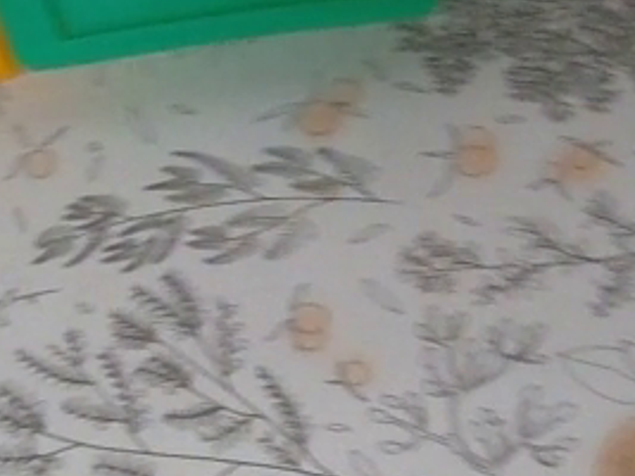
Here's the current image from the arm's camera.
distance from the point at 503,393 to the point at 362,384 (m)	0.039
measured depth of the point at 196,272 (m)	0.279
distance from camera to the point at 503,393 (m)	0.259
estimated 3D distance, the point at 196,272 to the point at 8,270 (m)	0.060
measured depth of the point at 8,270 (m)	0.288
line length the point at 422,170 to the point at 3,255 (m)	0.132
